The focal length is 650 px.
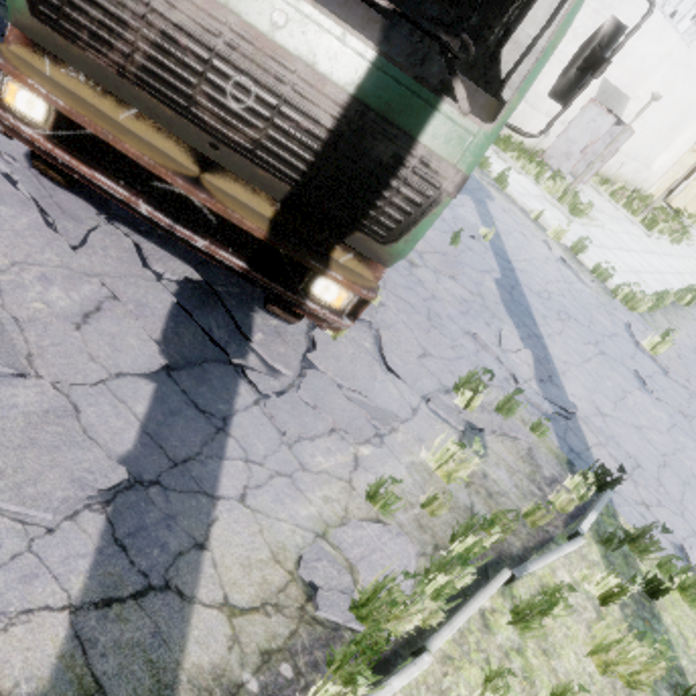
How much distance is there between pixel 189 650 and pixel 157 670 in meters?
0.24

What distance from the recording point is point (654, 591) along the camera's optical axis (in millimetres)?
6808

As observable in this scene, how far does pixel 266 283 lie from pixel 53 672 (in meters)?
2.83

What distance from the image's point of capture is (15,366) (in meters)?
3.92

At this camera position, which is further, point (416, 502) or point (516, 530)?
point (516, 530)

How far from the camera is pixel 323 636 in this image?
390cm

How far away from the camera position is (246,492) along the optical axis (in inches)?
174

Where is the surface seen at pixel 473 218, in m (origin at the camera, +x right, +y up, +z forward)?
(2.35, 2.45, 13.98)

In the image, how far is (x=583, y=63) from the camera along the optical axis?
4.76m

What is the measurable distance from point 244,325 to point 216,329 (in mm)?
314

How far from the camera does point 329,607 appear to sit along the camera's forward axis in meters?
3.99

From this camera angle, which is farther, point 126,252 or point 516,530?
point 516,530

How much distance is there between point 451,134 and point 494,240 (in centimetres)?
962

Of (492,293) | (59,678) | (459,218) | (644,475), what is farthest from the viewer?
(459,218)

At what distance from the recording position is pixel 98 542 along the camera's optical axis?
11.1ft

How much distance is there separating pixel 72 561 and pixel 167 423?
140 centimetres

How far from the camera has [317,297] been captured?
4744mm

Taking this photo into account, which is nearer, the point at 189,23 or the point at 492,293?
the point at 189,23

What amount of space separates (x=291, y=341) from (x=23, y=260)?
247cm

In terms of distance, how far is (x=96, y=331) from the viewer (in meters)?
4.61

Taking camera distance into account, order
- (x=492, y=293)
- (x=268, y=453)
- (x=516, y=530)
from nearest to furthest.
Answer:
(x=268, y=453) < (x=516, y=530) < (x=492, y=293)

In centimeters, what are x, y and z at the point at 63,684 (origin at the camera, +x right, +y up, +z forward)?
(-133, -159, 270)

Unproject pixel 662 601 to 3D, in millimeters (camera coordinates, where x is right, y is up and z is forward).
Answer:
(3166, -2635, 6950)
